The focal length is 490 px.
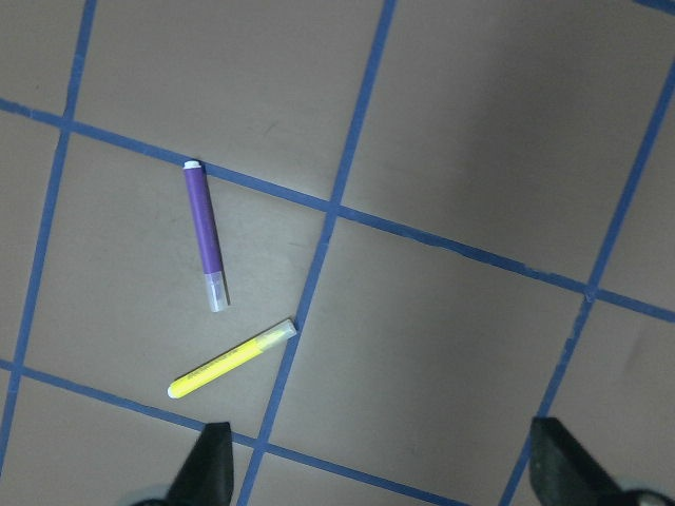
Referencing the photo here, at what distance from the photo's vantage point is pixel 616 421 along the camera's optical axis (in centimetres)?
45.9

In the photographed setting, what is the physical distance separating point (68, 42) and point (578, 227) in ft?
1.537

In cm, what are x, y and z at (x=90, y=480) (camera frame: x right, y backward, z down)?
(-24.8, -48.4, 22.4)

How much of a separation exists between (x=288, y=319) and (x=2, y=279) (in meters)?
0.268

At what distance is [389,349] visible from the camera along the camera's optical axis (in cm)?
45.3

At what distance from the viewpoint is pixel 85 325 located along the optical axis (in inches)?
17.99

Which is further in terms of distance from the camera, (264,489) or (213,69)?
(264,489)

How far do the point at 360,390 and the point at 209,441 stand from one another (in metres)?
0.343

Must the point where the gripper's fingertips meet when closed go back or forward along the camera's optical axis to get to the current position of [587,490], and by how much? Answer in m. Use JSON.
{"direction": "back", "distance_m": 0.050}

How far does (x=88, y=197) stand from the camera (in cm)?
43.7

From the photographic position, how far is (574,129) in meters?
0.415

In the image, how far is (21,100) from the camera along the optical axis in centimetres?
42.5

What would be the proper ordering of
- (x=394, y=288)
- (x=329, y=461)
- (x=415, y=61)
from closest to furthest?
(x=415, y=61), (x=394, y=288), (x=329, y=461)

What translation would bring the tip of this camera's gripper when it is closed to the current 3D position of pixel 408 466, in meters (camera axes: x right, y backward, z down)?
(0.054, -0.312, 0.147)

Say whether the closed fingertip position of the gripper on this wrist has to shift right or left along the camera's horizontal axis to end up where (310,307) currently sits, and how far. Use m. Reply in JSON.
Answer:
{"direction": "left", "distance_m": 0.040}

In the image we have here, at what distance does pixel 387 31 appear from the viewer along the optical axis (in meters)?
0.407

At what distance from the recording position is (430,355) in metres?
0.453

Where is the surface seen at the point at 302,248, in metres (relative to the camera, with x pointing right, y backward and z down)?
(-0.034, -0.439, -0.006)

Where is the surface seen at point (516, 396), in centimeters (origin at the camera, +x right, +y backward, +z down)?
(16.4, -45.7, 13.3)

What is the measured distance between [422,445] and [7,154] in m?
0.464

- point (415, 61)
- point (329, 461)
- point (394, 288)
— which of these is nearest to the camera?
point (415, 61)

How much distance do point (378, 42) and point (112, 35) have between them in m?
0.225

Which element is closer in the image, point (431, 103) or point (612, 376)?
point (431, 103)

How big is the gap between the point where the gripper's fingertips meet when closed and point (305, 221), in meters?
0.292

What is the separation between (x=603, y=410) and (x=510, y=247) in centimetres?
18.2

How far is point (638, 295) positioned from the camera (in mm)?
438

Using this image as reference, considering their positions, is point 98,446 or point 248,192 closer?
point 248,192
